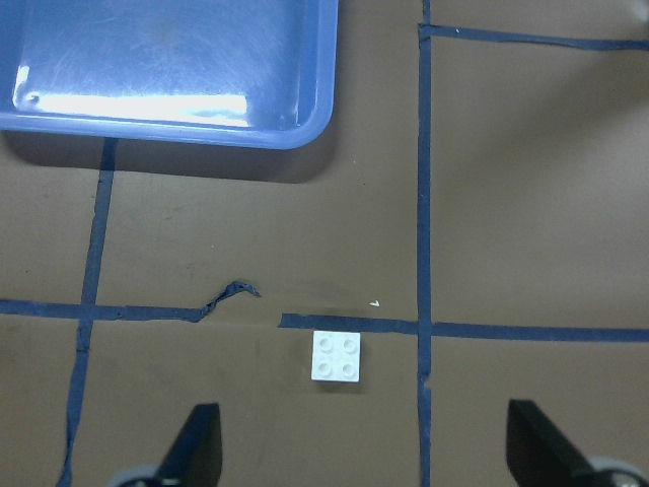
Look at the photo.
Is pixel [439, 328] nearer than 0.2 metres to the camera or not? No
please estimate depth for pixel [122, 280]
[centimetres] Maybe 33.3 centimetres.
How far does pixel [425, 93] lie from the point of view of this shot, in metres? That's 0.375 metres.
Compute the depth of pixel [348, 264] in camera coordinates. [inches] Its depth is about 13.6 inches.
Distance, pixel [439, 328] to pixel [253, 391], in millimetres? Looks like 139 millimetres.
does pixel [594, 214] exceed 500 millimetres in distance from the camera No
